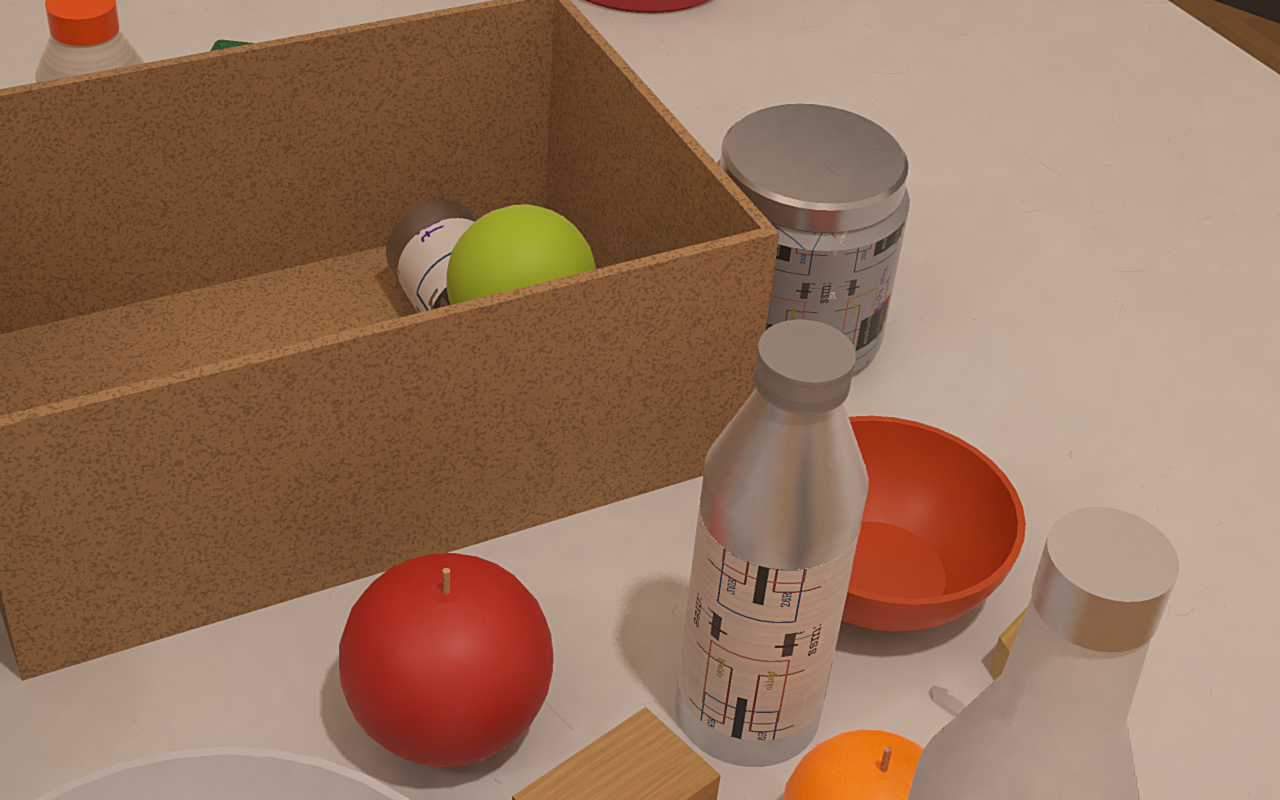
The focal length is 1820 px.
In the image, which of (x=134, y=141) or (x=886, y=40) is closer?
(x=134, y=141)

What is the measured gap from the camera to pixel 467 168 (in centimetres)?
85.5

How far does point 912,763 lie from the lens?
1.928 ft

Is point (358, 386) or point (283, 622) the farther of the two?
point (283, 622)

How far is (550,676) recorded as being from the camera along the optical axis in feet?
2.069

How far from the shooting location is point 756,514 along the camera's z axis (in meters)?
0.571

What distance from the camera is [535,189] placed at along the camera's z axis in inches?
34.72

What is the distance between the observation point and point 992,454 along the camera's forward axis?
78.4cm

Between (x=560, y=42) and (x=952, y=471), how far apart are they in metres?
0.266

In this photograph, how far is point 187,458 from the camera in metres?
0.626

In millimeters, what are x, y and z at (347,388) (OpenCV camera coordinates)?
(-103, -4, 639)

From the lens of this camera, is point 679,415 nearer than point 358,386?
No

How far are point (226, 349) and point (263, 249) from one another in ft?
0.190

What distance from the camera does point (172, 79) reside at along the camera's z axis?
755 mm

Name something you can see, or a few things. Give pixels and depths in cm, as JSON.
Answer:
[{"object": "jar", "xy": [826, 213], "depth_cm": 74.6}, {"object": "bottle", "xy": [773, 553], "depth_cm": 57.8}]

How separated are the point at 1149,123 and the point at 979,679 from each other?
1.409ft

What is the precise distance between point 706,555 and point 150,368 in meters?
0.305

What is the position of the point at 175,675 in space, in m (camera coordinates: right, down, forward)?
(-0.169, 0.100, 0.663)
